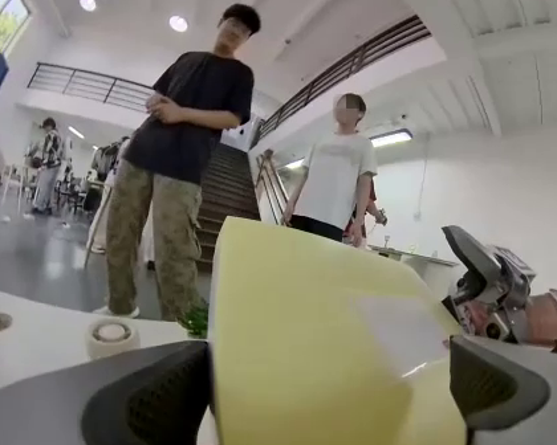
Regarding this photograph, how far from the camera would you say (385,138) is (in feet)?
7.93

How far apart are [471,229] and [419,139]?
1.67 meters

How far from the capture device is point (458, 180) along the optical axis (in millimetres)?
1860

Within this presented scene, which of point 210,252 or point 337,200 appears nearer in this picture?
point 337,200

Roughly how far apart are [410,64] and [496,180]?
5.364ft

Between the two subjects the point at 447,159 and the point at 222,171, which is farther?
the point at 222,171

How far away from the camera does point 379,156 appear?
10.499 ft

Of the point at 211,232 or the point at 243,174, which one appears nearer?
the point at 211,232

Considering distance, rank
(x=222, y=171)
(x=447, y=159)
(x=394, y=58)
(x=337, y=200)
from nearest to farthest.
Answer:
(x=337, y=200) < (x=394, y=58) < (x=447, y=159) < (x=222, y=171)

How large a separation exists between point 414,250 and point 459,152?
150.1 cm

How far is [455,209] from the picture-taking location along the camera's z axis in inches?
72.35

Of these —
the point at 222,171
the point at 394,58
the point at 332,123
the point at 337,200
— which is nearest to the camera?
the point at 337,200

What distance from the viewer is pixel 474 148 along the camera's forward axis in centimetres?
170.7

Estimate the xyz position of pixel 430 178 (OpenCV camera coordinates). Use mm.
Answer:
(2057, -678, 2234)

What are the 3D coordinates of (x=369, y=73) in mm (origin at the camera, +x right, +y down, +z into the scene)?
(958, -1813, 1927)

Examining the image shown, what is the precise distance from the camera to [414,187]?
2.44m

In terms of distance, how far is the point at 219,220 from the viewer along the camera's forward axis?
3.26 metres

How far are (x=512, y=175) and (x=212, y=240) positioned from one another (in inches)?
152.83

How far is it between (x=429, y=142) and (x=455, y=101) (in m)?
0.84

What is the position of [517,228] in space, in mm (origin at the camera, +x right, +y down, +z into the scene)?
(2415, -5, 1131)

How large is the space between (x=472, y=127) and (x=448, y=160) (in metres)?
0.59

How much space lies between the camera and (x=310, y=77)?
6.38 m

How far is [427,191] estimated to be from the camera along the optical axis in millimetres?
2237
